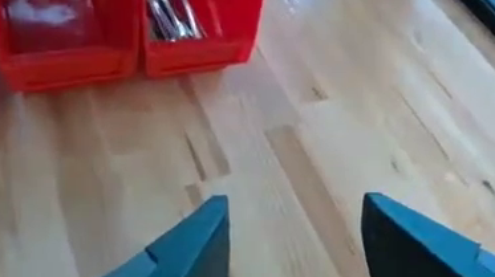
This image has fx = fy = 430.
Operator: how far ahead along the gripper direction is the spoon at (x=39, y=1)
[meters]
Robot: 0.334 m
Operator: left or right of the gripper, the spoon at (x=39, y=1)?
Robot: Left
